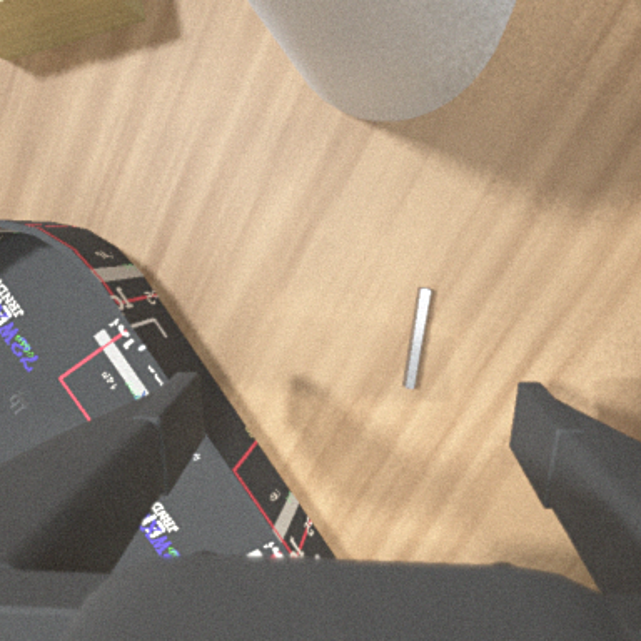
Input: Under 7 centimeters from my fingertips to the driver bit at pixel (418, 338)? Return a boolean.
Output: true
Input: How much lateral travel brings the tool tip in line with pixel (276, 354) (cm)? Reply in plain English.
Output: Lining my fingers up with pixel (276, 354) takes a sideways move of 2.9 centimeters to the left.
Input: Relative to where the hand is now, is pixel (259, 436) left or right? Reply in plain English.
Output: From the hand's current position, pixel (259, 436) is to the left.
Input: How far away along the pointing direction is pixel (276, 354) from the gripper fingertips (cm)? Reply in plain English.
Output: Along where the gripper points, the separation between its tips and pixel (276, 354) is 3.6 centimeters.
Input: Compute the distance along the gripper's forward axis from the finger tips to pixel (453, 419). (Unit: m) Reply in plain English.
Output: Looking down the gripper's axis, the fingertips are behind pixel (453, 419) by 0.026 meters.
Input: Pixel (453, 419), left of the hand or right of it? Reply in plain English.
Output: To line up with pixel (453, 419), the gripper must shift right.
